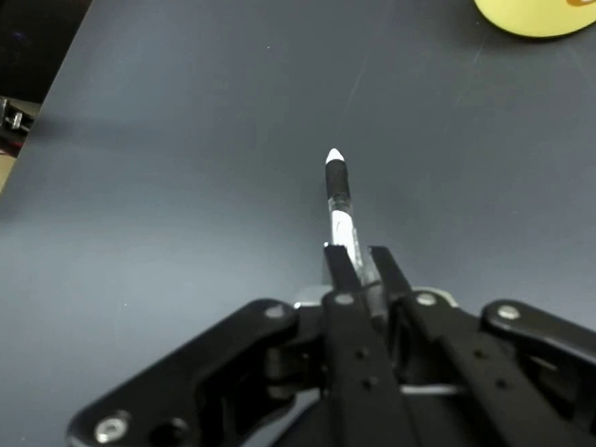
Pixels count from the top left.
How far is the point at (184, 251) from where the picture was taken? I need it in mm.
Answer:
328 mm
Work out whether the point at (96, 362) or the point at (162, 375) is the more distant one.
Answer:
the point at (96, 362)
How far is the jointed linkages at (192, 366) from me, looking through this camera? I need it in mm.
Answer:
99 mm
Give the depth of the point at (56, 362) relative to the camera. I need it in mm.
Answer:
328 mm
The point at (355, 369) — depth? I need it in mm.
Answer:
94 mm
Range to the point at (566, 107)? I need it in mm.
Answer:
295 mm
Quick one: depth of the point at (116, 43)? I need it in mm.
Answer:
392 mm
